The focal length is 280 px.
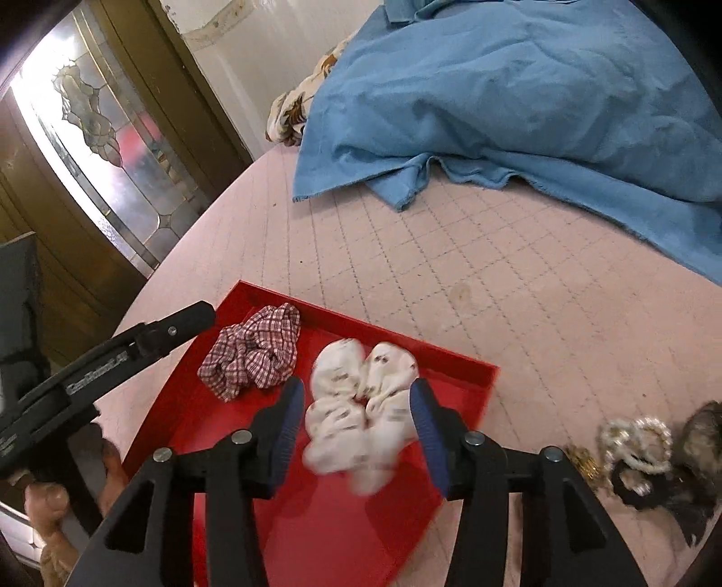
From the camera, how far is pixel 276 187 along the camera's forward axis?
0.435m

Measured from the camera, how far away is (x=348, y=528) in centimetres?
13.5

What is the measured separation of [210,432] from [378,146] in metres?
0.390

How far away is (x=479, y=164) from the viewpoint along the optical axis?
1.004 ft

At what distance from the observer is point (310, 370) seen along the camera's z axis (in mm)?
209

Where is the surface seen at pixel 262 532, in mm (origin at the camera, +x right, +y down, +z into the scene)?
(-66, 156, 142)

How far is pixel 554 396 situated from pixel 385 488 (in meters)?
0.126

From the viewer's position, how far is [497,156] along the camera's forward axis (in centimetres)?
28.3

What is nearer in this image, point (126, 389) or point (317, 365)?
point (317, 365)

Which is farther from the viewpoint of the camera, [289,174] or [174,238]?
[174,238]

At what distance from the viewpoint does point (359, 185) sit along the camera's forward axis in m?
0.351

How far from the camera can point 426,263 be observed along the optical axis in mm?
245

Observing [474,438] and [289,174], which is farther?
[289,174]

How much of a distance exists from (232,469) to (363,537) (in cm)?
12.4

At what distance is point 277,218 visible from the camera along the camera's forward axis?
37.6cm

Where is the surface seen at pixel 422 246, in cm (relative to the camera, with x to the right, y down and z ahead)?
(6.4, -6.4, 25.9)

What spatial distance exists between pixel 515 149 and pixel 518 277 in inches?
7.31
